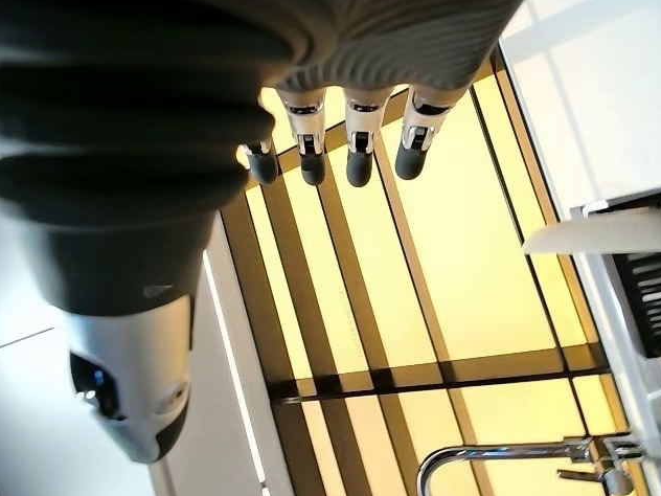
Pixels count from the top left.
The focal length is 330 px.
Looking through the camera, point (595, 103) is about eighteen inches away.
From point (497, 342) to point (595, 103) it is nineteen inches.
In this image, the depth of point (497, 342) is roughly twenty-nine inches.
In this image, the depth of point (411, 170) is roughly seven inches.
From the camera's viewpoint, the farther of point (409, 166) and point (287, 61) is point (409, 166).
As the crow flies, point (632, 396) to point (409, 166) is twenty-four inches.
